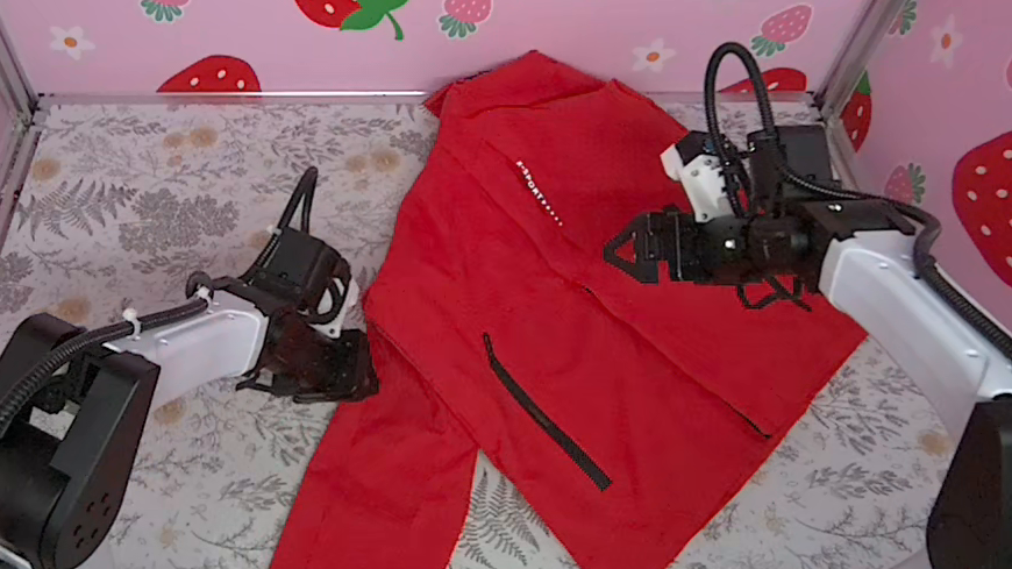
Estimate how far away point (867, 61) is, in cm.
118.3
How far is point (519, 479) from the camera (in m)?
0.863
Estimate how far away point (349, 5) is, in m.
1.153
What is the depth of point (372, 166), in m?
1.151
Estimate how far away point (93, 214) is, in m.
1.105
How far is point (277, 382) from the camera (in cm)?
82.1
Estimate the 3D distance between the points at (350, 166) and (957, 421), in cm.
77.8
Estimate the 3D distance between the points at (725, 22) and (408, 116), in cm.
45.3
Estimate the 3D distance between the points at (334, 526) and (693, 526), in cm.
35.9
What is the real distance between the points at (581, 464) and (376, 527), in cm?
22.3
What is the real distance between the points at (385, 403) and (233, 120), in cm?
48.8
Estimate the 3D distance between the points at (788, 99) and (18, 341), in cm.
112.1
